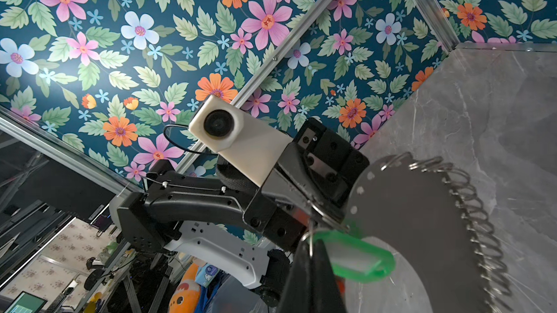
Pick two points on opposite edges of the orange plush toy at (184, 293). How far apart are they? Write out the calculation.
Physical size ≈ 9.4 cm
Edge pixels: (175, 290), (199, 299)
Apparent size = sqrt((199 - 175)^2 + (299 - 290)^2) = 26 px
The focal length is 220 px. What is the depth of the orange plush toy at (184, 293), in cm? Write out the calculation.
Distance from the camera = focal length * physical size / apparent size = 220 * 9.4 / 26 = 79.5 cm
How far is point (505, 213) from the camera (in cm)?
35.6
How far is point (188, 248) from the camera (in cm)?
40.1
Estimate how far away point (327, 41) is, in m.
0.694
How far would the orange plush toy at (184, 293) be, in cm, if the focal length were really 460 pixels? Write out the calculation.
Distance from the camera = focal length * physical size / apparent size = 460 * 9.4 / 26 = 166.3 cm
